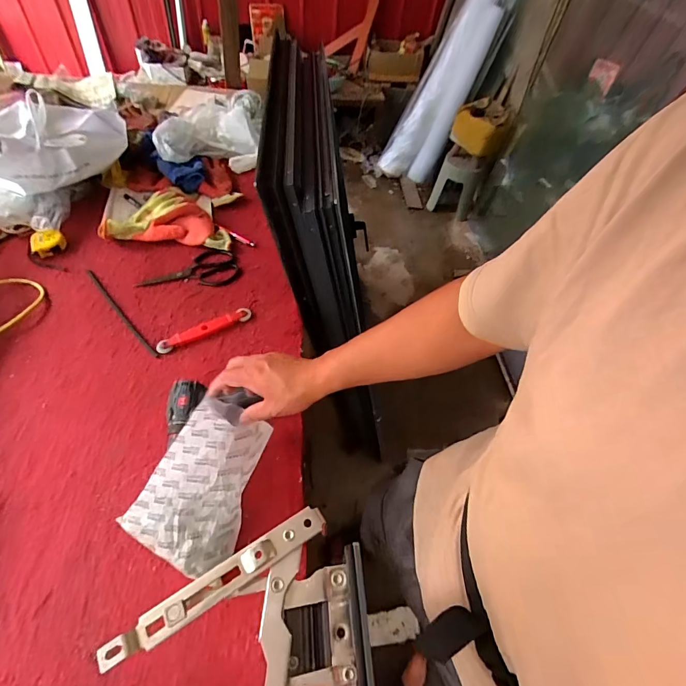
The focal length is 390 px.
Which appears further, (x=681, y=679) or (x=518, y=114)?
(x=518, y=114)

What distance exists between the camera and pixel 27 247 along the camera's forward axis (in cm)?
91.6

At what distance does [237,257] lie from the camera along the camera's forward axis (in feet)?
3.146

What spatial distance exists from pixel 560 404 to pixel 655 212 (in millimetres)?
132

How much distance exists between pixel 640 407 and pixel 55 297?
101.9cm

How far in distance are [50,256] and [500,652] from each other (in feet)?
3.599

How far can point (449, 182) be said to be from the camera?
2.640m

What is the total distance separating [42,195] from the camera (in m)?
0.974

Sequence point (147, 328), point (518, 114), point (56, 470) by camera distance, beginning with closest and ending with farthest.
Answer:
1. point (56, 470)
2. point (147, 328)
3. point (518, 114)

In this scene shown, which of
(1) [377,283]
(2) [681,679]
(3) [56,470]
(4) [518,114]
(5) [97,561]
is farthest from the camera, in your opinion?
(4) [518,114]

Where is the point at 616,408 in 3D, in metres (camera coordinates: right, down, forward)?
(0.164, 0.039, 0.236)

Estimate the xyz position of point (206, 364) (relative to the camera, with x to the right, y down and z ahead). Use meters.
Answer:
(-0.270, 0.044, 0.781)

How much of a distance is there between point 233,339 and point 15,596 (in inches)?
19.54

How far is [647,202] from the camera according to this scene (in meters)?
0.220

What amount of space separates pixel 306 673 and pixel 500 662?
0.183 metres

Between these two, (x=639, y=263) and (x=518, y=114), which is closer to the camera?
(x=639, y=263)

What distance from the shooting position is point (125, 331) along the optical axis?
2.640ft

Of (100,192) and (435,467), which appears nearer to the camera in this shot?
(435,467)

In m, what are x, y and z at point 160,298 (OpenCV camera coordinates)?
(-0.401, -0.098, 0.865)

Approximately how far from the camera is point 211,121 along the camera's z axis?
3.922 ft

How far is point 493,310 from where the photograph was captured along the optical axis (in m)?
0.377

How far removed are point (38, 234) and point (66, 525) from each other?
69.0cm

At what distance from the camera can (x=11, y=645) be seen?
50.4 centimetres
